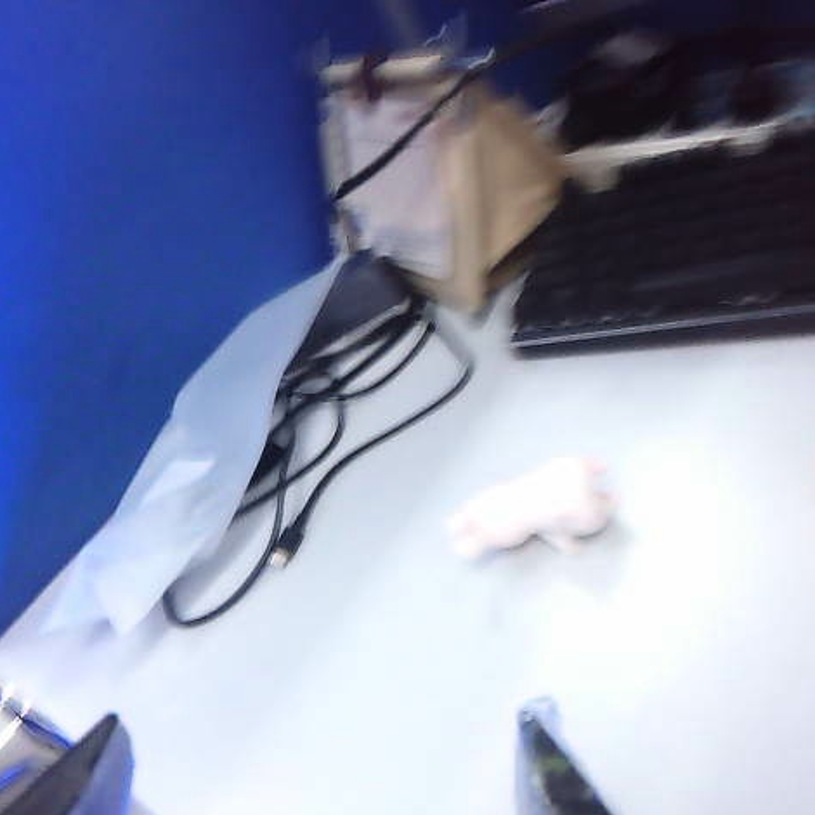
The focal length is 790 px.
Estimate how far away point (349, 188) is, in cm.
58.2
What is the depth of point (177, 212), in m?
0.540
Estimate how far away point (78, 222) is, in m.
0.490
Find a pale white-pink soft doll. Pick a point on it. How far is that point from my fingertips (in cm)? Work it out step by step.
Where the fingertips would meet: pixel (321, 720), depth ≈ 9.6 cm
Pale white-pink soft doll: pixel (555, 503), depth ≈ 34.5 cm
Ahead = object depth - fingertip depth = 34.5 - 9.6 = 24.9 cm
Right of the fingertips ≈ 7.9 cm
Down from the fingertips ≈ 0.2 cm
Total distance = √(ahead² + right² + down²) = √(24.9² + 7.9² + 0.2²) = 26.1 cm
